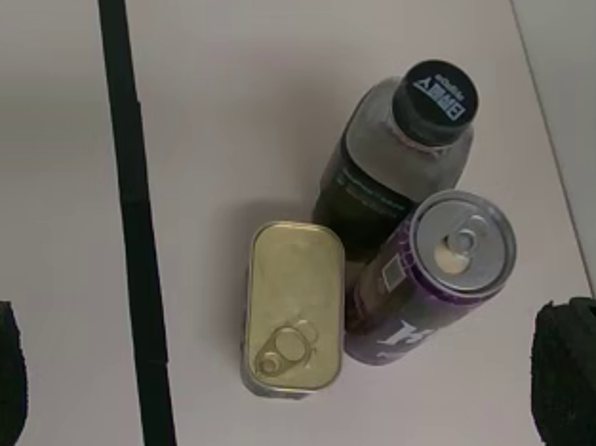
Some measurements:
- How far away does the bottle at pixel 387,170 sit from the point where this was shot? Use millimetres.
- 391 mm
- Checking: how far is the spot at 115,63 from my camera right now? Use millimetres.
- 524 mm
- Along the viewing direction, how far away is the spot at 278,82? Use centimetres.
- 54.3 cm
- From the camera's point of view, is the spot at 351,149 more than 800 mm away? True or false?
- false
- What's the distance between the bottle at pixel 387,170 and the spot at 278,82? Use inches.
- 7.1 in
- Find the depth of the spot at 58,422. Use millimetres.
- 429 mm
